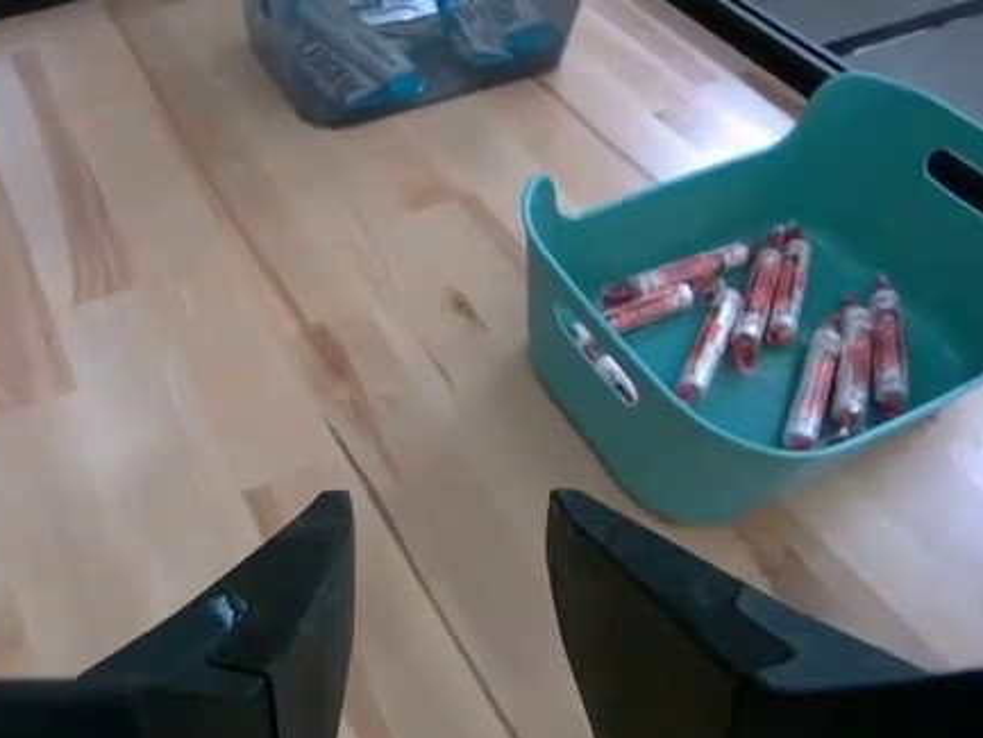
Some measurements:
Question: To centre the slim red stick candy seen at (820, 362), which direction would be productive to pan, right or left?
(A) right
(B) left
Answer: A

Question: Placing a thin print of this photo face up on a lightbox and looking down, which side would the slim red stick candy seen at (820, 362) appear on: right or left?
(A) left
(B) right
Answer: B

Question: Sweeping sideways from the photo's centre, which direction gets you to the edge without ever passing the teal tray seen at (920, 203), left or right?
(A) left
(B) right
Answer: A

